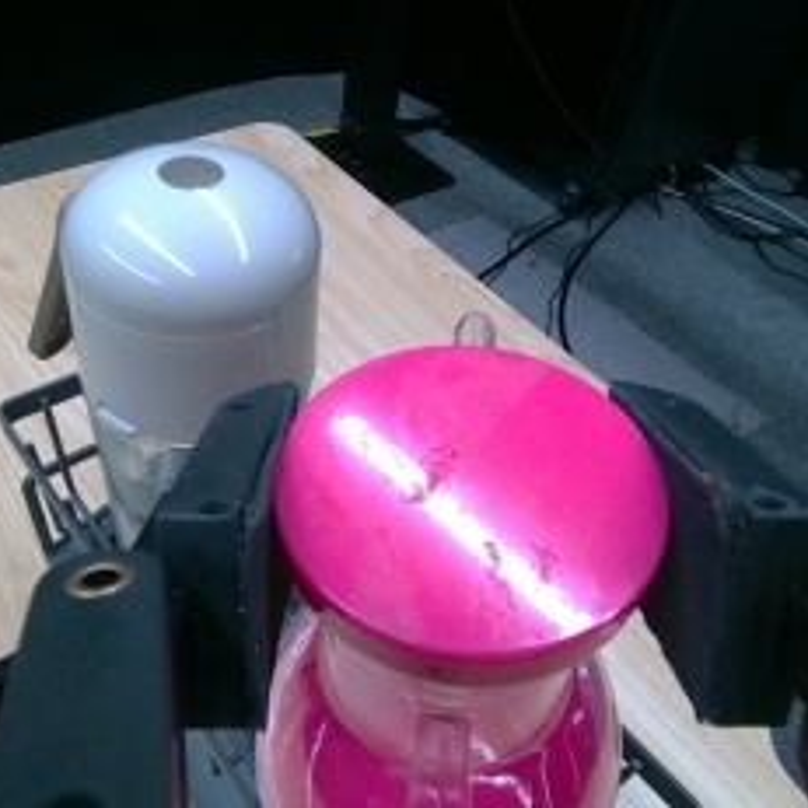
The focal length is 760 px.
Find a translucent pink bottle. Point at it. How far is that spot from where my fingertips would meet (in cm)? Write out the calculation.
Where the fingertips would meet: pixel (440, 432), depth ≈ 11.2 cm
Translucent pink bottle: pixel (477, 508), depth ≈ 7.1 cm
Ahead = object depth − fingertip depth = 7.1 − 11.2 = -4.1 cm
Right of the fingertips ≈ 0.0 cm
Down from the fingertips ≈ 0.5 cm
Total distance = √(ahead² + right² + down²) = √((-4.1)² + 0.0² + 0.5²) = 4.1 cm
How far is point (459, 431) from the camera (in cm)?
7.7
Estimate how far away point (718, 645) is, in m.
0.072
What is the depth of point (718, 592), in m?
0.071
